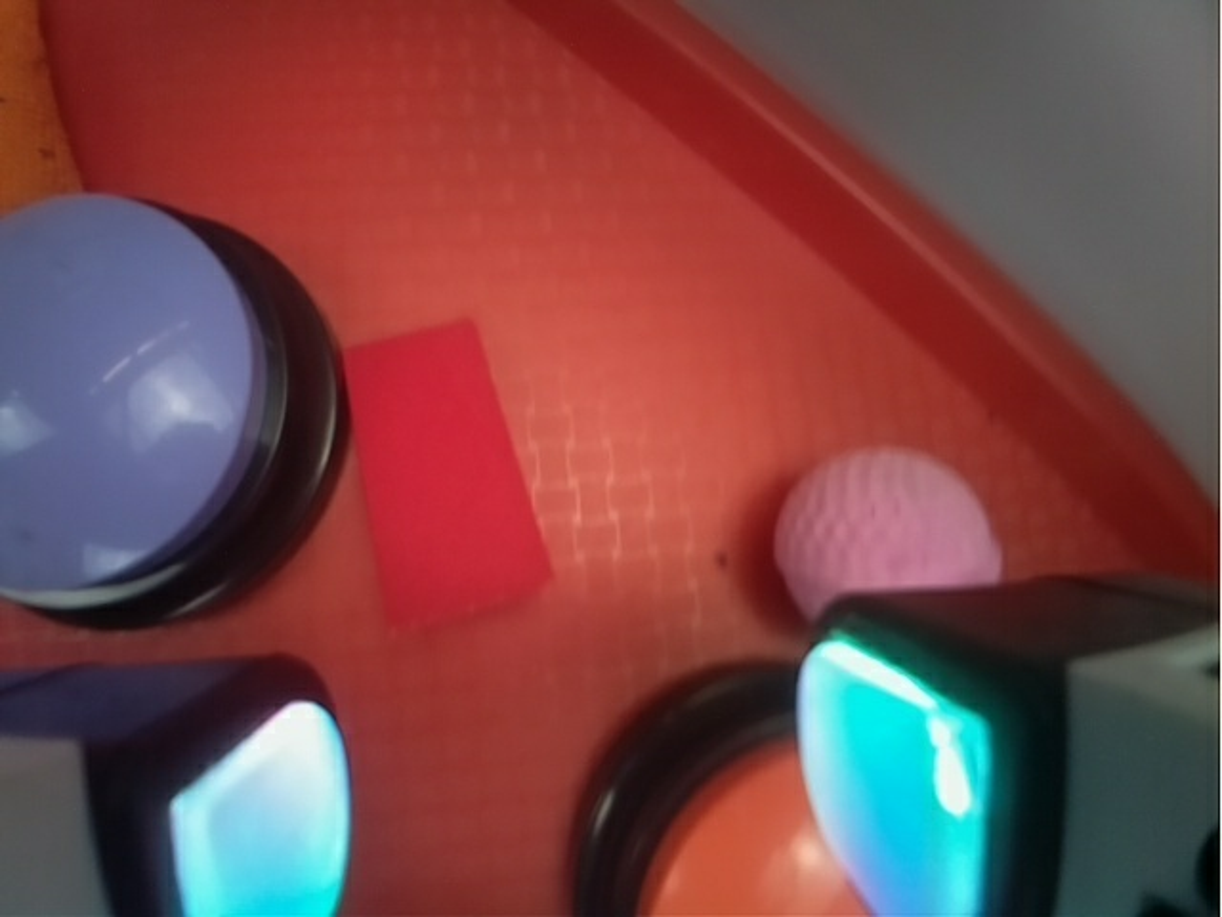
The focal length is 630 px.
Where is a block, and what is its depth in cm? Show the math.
Pixel: (443, 472)
Endpoints: (365, 492), (515, 456)
Apparent size = √((515 − 365)² + (492 − 456)²) = 154 px
Real size ≈ 2.9 cm
Depth = focal length × real size ÷ apparent size = 630 × 2.9 ÷ 154 = 11.9 cm
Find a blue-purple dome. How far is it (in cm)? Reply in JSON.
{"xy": [115, 392], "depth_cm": 9.7}
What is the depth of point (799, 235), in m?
0.156
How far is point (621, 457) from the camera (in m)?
0.142
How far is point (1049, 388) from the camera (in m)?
0.149
